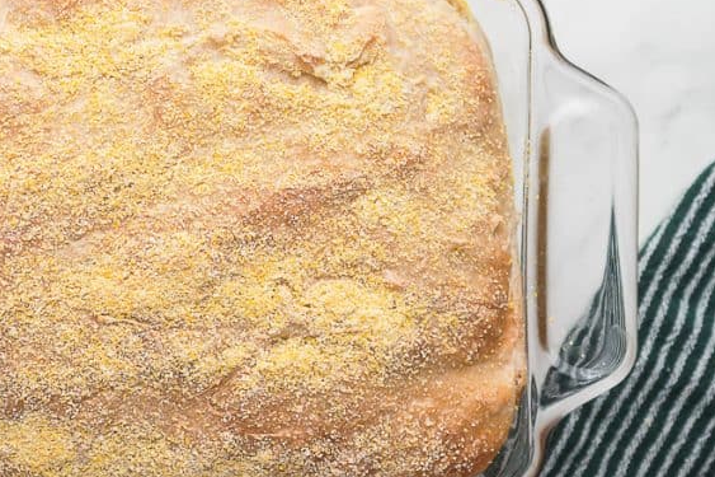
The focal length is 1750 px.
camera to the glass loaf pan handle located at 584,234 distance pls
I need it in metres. 0.434 m
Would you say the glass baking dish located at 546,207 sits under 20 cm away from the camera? No
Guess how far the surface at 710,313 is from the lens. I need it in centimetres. 45.8 cm
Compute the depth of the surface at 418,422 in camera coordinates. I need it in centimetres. 39.4 cm
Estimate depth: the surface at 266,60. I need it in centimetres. 39.2 cm
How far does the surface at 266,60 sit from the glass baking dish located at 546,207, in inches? 3.4 in
